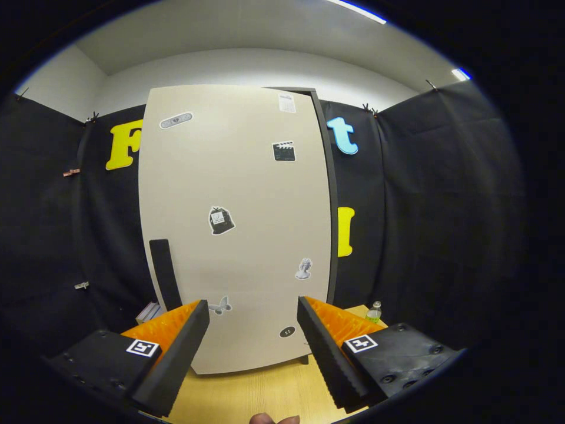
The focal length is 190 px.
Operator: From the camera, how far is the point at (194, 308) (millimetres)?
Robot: 117
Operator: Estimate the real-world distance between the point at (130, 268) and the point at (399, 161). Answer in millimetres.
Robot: 1680
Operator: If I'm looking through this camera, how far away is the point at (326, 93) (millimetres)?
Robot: 1131
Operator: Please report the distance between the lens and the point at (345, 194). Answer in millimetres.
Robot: 1128
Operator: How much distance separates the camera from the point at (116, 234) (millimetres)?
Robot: 633
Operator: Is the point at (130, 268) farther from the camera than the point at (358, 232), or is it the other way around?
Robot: point at (358, 232)
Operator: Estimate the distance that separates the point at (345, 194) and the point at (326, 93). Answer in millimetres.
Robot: 862
